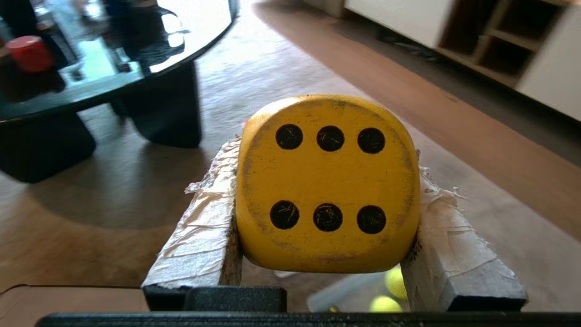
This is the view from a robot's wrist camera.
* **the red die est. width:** 6 centimeters
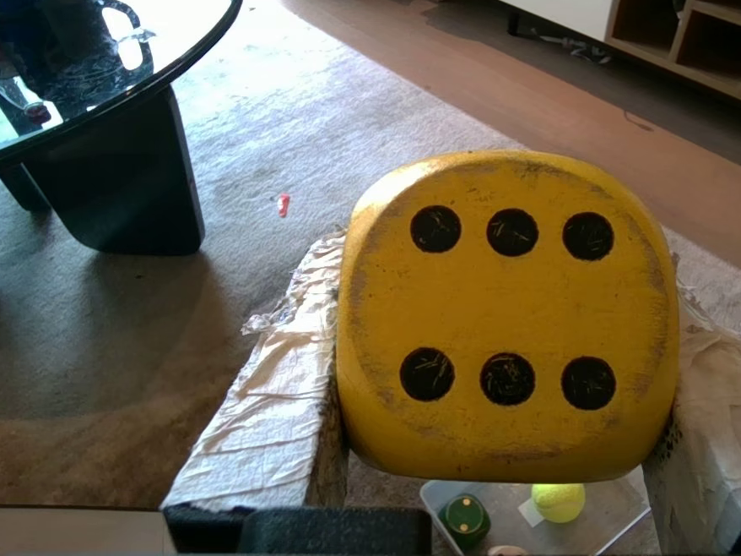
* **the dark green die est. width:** 5 centimeters
